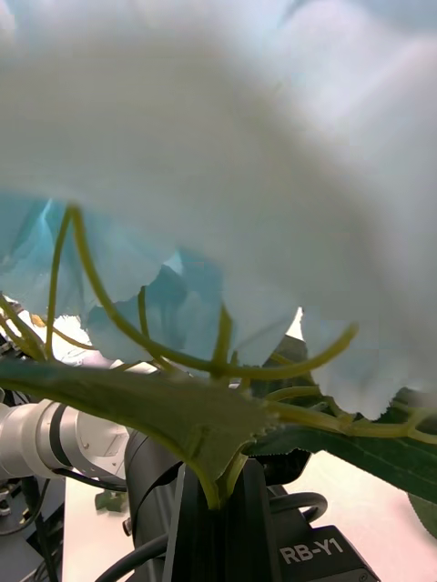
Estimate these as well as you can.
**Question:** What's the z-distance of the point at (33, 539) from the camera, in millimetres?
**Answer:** 1572 mm.

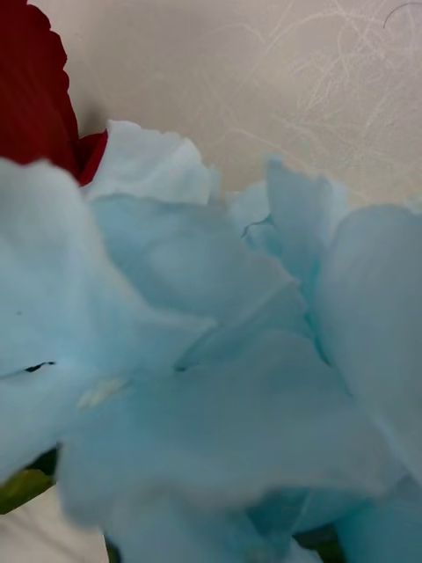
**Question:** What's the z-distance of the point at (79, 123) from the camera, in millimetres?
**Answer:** 116 mm.

